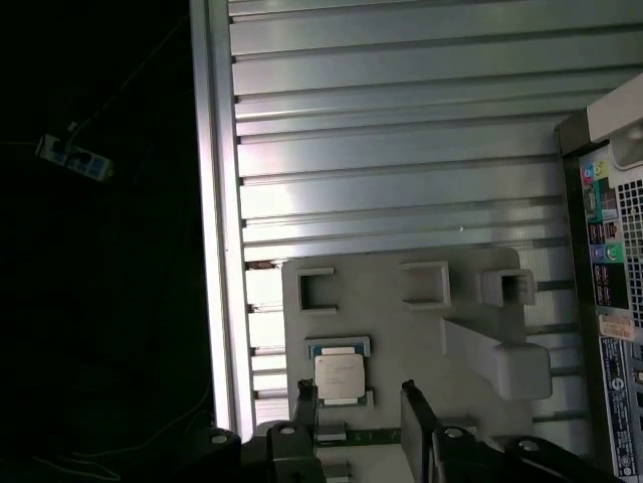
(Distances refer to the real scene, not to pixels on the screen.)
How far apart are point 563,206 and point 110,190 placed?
1.205 metres

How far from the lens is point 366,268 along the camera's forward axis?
0.363m

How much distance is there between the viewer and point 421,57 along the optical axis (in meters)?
0.376

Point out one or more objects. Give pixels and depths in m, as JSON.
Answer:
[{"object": "grey holder plate", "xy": [422, 333], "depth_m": 0.358}, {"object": "cpu", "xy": [339, 377], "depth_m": 0.344}, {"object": "desk", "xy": [402, 151], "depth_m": 0.373}]

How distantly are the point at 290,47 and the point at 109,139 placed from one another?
3.401 ft

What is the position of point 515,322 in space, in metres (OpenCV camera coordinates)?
(0.178, 0.066, 0.359)

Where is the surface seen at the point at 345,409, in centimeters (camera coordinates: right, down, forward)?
(2.3, 14.3, 35.5)

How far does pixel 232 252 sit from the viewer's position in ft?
1.222

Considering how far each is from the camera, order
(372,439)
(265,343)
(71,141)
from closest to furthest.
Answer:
(372,439) → (265,343) → (71,141)

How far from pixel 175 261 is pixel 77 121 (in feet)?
1.732

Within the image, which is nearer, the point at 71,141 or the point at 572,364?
the point at 572,364

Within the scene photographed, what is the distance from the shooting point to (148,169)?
119.9cm

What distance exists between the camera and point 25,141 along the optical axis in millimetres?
1208

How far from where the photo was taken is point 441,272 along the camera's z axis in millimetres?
325

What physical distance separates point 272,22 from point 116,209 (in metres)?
0.999

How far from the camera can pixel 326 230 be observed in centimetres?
37.1

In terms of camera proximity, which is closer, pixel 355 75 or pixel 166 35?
pixel 355 75

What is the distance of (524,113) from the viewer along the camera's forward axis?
1.217 ft
